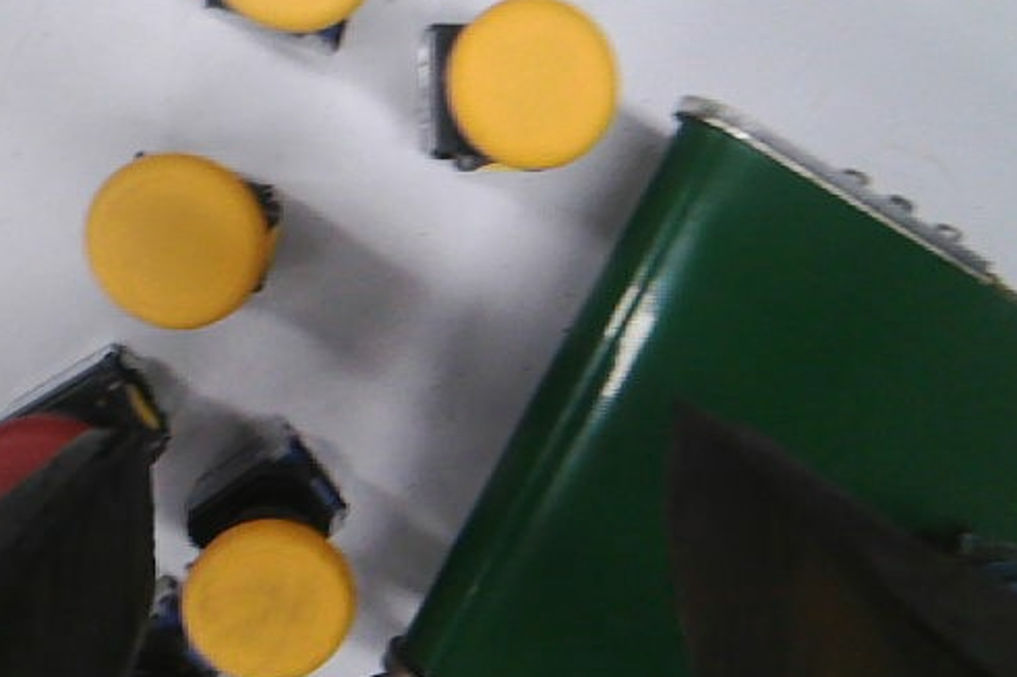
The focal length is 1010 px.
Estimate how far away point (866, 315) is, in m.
0.244
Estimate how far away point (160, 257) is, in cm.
21.5
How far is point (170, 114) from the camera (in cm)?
28.5
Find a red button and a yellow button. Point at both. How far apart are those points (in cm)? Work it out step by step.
Red button: at (23, 444), depth ≈ 21.6 cm
Yellow button: at (529, 71), depth ≈ 22.2 cm
Gap in the image plane ≈ 13.4 cm
Depth gap = 22.2 - 21.6 = 0.6 cm
Straight-line distance = sqrt(gap in the image plane^2 + depth gap^2) = sqrt(13.4^2 + 0.6^2) = 13.4 cm
